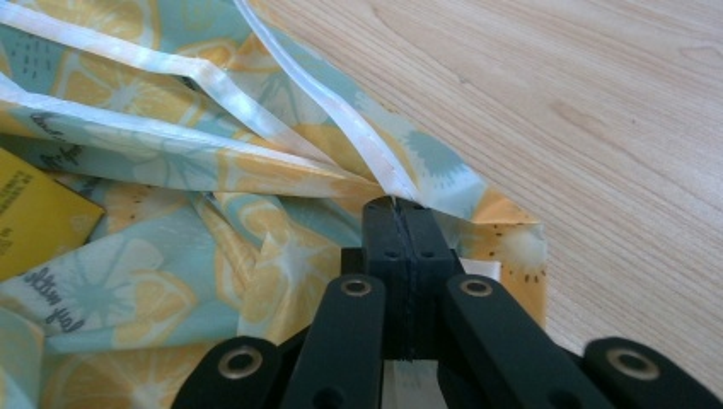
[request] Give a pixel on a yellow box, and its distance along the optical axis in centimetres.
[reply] (34, 224), 10.1 cm
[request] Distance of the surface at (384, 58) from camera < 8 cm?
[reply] No.
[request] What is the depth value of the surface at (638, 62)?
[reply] 14.6 cm.
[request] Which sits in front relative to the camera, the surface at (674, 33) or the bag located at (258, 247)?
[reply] The bag located at (258, 247).
